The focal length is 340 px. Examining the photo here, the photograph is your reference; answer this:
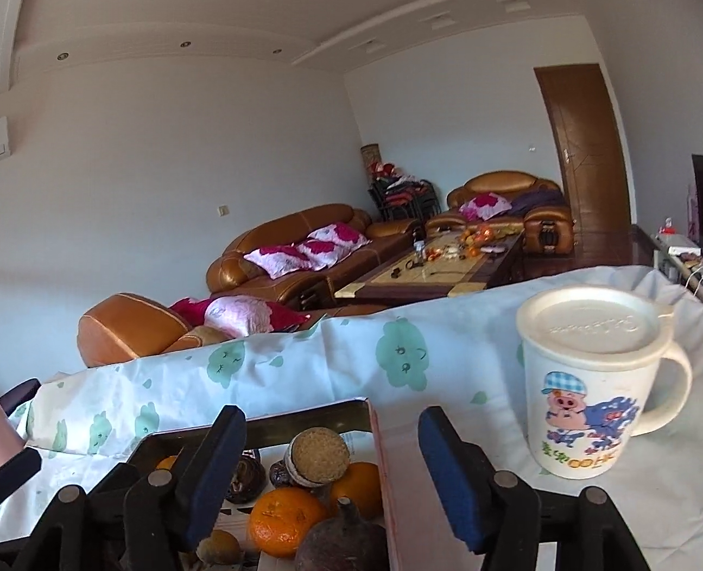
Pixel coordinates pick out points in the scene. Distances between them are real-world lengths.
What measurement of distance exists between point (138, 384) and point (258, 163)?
10.453 ft

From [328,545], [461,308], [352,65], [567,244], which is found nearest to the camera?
[328,545]

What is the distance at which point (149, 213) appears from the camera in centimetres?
223.6

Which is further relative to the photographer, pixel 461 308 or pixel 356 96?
pixel 356 96

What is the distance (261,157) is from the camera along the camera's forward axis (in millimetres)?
3157

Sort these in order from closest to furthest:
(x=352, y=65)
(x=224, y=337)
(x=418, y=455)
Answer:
1. (x=418, y=455)
2. (x=224, y=337)
3. (x=352, y=65)

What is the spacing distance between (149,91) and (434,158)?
3.40 meters

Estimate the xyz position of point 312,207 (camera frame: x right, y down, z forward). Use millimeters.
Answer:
(-424, -891, 3685)

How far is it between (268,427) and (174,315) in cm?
118.3

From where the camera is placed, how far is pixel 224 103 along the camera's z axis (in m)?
2.81

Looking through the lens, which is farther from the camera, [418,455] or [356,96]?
[356,96]

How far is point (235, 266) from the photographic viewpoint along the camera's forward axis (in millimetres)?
2501

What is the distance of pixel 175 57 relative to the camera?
7.676 ft

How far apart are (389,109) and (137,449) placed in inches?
188.06

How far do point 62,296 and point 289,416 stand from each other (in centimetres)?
240.7

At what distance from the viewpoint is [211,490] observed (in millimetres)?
71

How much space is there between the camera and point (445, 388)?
0.26 meters

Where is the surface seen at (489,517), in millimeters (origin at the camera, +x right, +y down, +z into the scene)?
(34, 53, 60)

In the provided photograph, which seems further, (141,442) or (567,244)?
(567,244)

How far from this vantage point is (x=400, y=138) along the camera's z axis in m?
4.23

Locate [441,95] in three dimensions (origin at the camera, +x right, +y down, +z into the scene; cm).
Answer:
(119.0, -249.5, 373.5)

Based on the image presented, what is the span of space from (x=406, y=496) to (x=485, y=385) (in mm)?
113

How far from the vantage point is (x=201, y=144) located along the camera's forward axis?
102.98 inches
